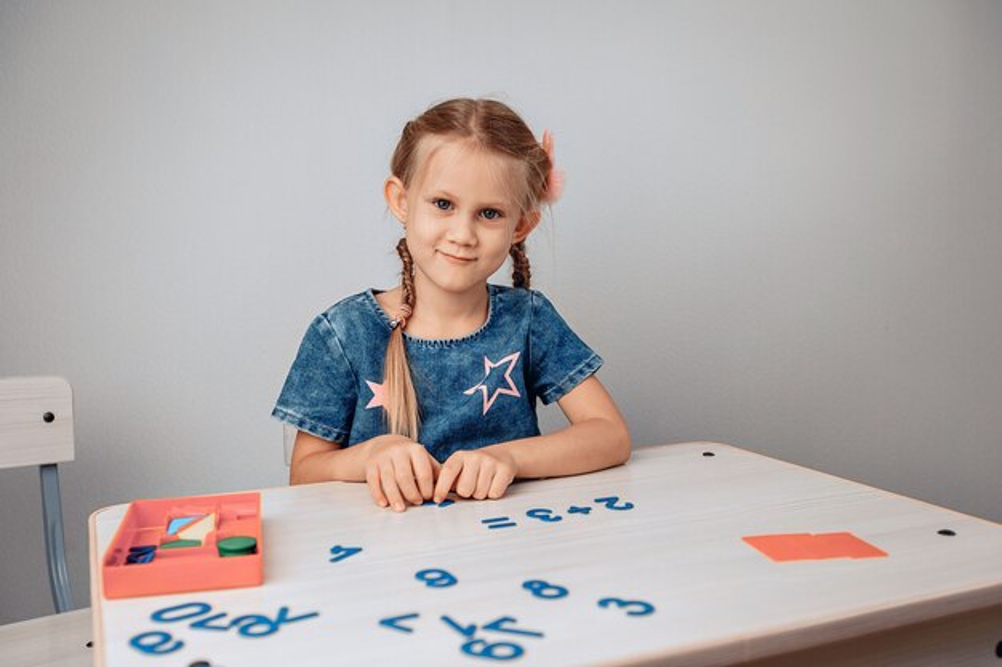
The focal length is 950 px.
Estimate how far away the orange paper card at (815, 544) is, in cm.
77.4
